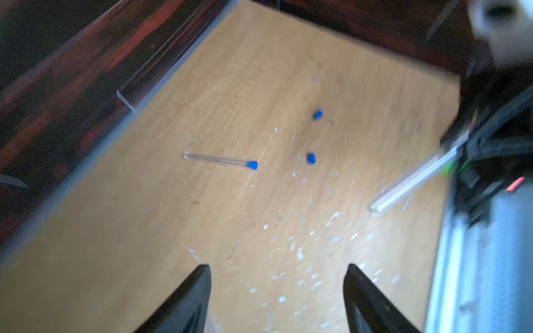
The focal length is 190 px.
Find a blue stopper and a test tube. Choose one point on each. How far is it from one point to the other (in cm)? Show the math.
Blue stopper: pixel (311, 161), depth ≈ 41.2 cm
Test tube: pixel (202, 157), depth ≈ 40.7 cm
Gap in the image plane ≈ 23.9 cm
Depth gap = 41.2 − 40.7 = 0.5 cm
Distance = √(gap in the image plane² + depth gap²) = √(23.9² + 0.5²) = 23.9 cm
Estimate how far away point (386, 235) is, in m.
0.373
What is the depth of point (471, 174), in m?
0.392
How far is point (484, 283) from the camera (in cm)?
34.6
